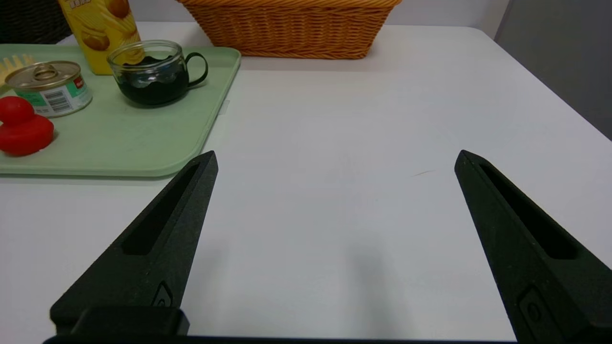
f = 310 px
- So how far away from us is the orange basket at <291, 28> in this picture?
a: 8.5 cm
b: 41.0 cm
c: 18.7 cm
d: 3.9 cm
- b
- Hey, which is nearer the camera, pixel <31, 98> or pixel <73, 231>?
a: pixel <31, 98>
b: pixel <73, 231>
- b
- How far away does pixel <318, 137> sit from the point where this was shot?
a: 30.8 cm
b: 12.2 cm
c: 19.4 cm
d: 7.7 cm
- a
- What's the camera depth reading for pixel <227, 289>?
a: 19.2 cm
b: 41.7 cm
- a
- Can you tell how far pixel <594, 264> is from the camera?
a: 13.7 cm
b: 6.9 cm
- b
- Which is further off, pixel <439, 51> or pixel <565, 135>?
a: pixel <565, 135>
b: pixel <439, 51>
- b
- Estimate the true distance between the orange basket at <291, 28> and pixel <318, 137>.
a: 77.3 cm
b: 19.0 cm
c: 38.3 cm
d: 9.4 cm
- b
